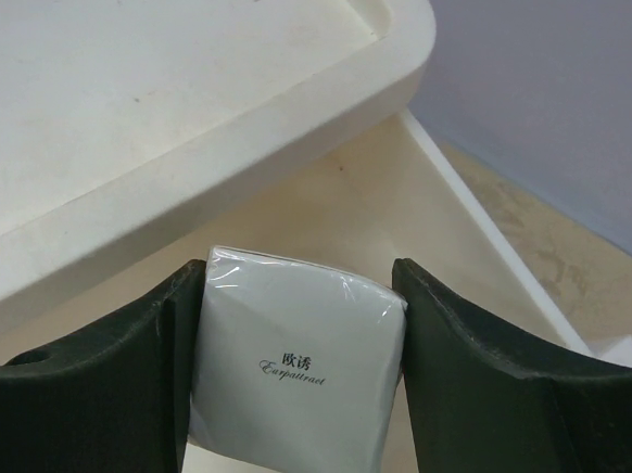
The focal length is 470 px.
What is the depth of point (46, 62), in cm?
14.5
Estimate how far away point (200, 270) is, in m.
0.14
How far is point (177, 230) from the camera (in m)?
0.13
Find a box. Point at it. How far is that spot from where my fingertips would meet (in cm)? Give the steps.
Where the fingertips would meet: pixel (300, 268), depth ≈ 15.0 cm
Box: pixel (298, 370), depth ≈ 12.1 cm
Forward = object depth - fingertip depth = 12.1 - 15.0 = -2.9 cm
Right of the fingertips ≈ 0.0 cm
Down from the fingertips ≈ 2.3 cm
Total distance = √(forward² + right² + down²) = √((-2.9)² + 0.0² + 2.3²) = 3.7 cm
